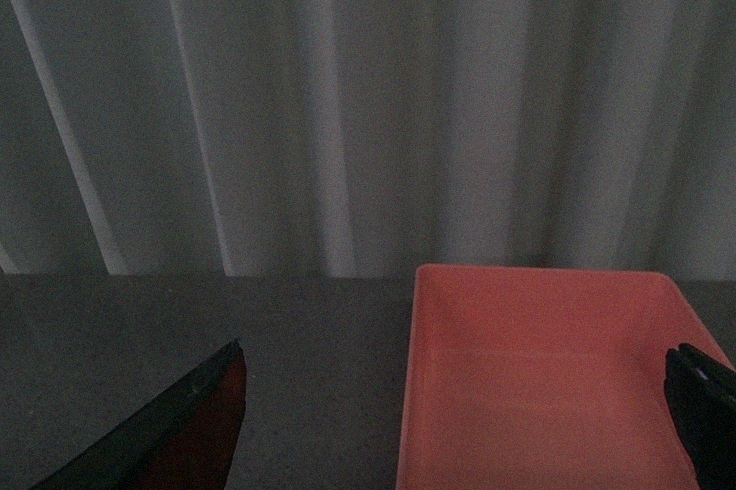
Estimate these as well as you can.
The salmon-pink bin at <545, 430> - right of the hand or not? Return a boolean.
true
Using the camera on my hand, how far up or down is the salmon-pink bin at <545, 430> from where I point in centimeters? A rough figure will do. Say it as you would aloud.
thirty centimetres down
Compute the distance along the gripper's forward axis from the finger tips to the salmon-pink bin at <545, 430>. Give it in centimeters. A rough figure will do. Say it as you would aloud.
twenty-three centimetres
